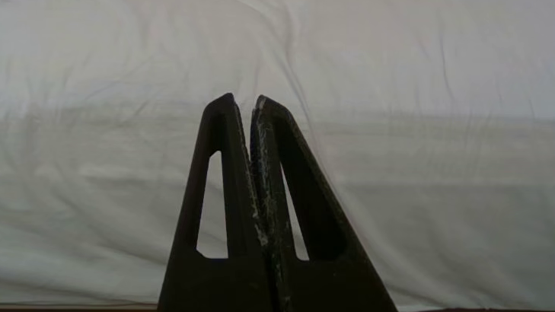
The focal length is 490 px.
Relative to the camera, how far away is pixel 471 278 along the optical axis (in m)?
0.491

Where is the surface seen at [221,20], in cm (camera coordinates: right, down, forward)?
(-5.1, -12.1, 42.9)

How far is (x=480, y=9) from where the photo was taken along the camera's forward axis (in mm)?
482

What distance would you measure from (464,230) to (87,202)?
0.328 meters

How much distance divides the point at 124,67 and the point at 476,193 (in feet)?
1.022

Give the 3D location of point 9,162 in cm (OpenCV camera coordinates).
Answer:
(-22.3, 0.6, 38.3)

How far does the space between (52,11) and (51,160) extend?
5.78 inches

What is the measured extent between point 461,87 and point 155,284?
0.320 meters

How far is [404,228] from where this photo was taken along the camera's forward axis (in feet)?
1.466

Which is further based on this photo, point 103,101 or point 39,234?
point 39,234

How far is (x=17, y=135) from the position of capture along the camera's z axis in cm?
37.5

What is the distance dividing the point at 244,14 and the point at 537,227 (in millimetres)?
321

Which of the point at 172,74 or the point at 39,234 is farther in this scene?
the point at 39,234

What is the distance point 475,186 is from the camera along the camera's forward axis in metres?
0.435

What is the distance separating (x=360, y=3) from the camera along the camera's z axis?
47.8cm

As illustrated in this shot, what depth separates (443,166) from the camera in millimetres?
421

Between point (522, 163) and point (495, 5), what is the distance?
0.530 ft

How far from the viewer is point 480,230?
0.460 m

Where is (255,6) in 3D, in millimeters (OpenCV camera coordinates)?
(-22, -140, 456)

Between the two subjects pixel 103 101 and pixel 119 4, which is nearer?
pixel 103 101

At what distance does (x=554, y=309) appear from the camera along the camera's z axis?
1.710ft
